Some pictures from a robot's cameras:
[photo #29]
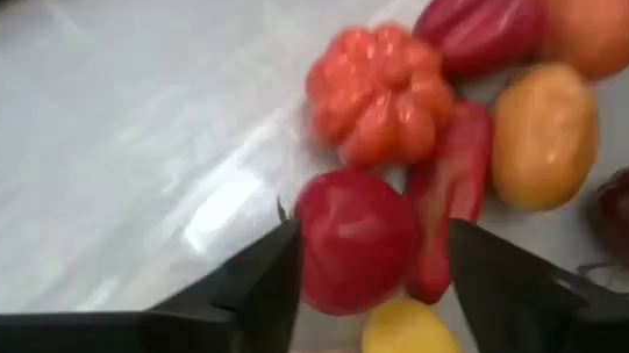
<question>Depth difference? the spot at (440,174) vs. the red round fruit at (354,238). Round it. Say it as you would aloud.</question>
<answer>Five centimetres</answer>
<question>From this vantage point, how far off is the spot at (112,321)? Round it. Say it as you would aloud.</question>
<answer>Four centimetres</answer>
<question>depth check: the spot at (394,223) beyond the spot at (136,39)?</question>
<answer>No</answer>
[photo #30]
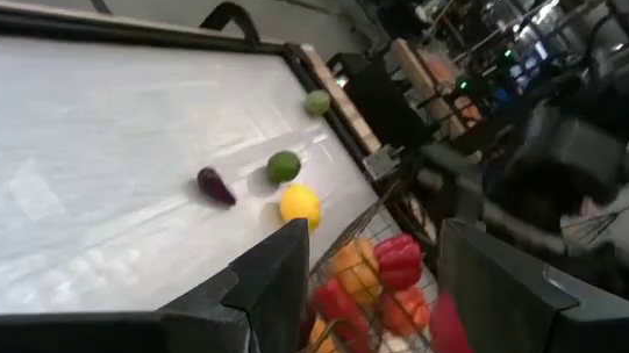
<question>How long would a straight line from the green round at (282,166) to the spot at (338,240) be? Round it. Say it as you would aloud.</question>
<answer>Fourteen centimetres</answer>
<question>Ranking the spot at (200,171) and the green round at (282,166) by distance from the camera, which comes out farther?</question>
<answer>The green round at (282,166)</answer>
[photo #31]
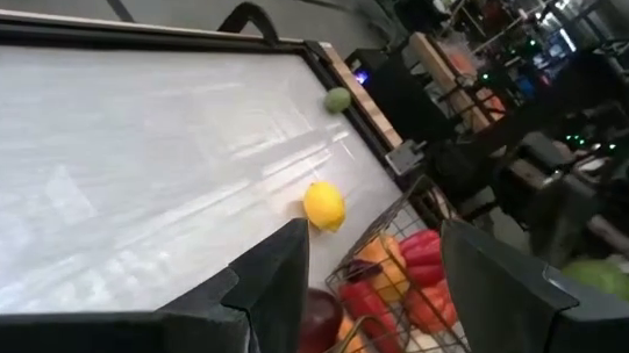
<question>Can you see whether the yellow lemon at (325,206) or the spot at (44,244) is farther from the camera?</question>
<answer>The yellow lemon at (325,206)</answer>
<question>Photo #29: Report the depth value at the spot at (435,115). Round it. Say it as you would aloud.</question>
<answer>Nineteen centimetres</answer>
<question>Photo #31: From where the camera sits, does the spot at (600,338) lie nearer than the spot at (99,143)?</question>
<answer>Yes</answer>
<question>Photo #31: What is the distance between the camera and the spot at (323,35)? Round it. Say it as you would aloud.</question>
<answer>Three hundred forty-one centimetres</answer>
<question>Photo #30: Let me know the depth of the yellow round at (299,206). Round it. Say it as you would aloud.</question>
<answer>Fifty centimetres</answer>
